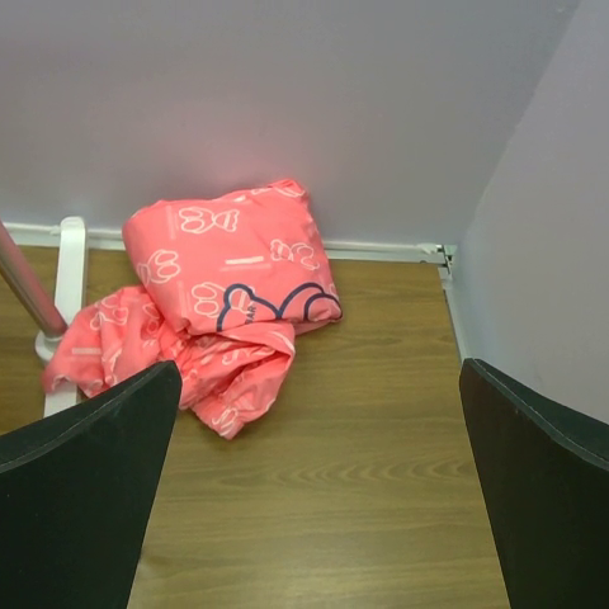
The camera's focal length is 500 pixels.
Determine how far the end effector tips are from the pink cloth at (234, 269). Report lengths in cm.
Answer:
42.6 cm.
